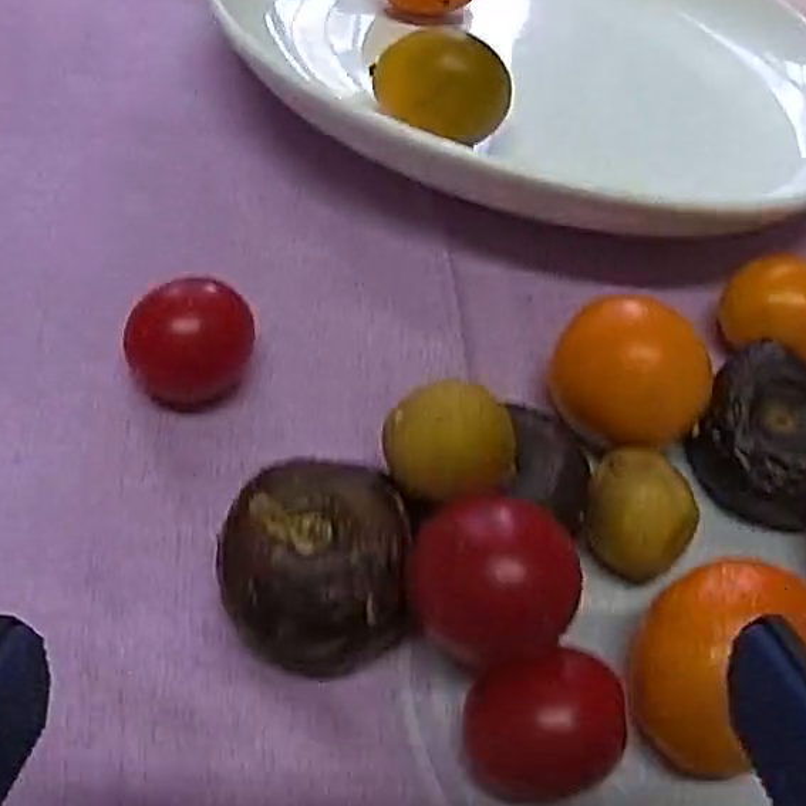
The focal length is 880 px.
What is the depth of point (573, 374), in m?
0.199
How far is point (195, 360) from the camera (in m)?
0.193
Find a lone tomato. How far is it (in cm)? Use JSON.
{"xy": [189, 343], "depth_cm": 19.2}
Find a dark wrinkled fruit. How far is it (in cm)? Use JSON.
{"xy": [314, 584], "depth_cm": 15.7}
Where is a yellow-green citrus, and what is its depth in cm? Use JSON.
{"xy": [442, 87], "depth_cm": 24.2}
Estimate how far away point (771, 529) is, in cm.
20.4
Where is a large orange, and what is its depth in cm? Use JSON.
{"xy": [698, 663], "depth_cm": 14.9}
